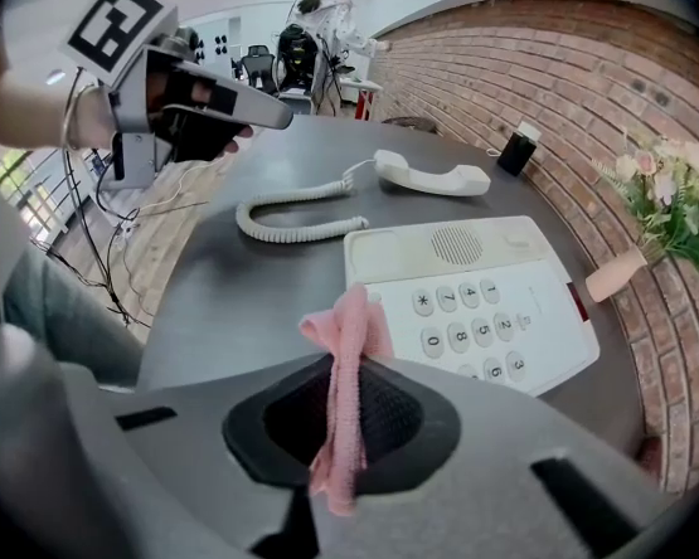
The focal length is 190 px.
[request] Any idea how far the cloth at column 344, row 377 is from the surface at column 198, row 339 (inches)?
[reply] 4.7 in
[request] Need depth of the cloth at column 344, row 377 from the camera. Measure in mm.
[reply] 101 mm
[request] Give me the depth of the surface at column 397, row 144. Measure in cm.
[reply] 36.6 cm
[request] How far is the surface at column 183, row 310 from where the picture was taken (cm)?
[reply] 13.3 cm
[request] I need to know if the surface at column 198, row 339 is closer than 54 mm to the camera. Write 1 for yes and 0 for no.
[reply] 0
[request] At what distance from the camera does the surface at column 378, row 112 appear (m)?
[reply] 1.984 m
